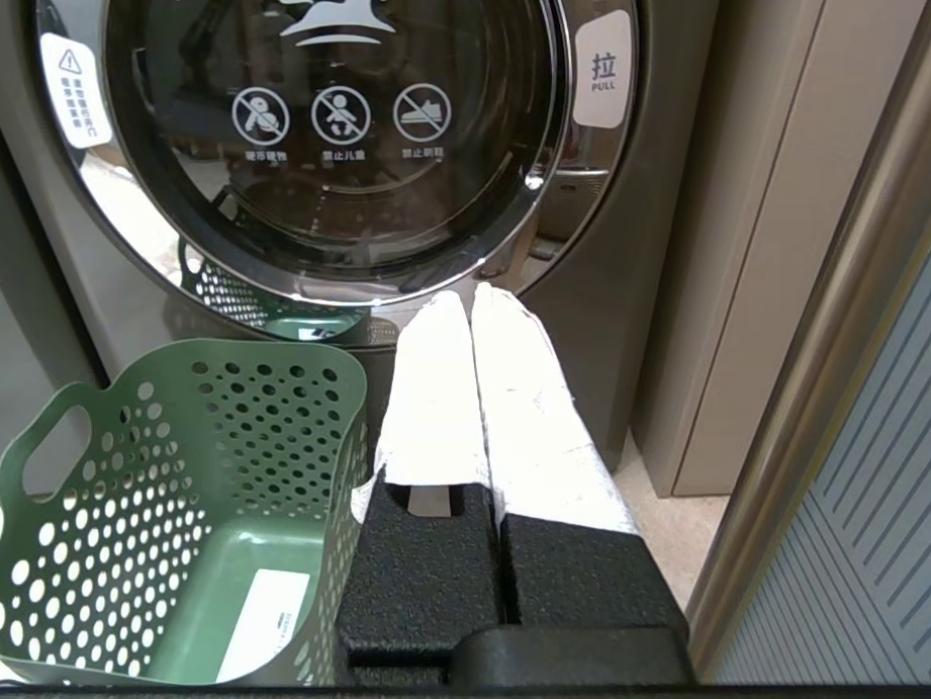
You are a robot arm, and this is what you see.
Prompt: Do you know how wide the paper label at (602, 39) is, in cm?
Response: 5.0 cm wide.

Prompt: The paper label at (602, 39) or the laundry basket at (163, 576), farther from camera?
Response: The laundry basket is more distant.

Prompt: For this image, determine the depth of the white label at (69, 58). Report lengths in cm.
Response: It's about 56.8 cm away.

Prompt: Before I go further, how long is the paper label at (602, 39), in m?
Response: Around 0.093 m long.

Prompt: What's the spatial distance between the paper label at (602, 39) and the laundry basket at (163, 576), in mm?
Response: 737 mm or so.

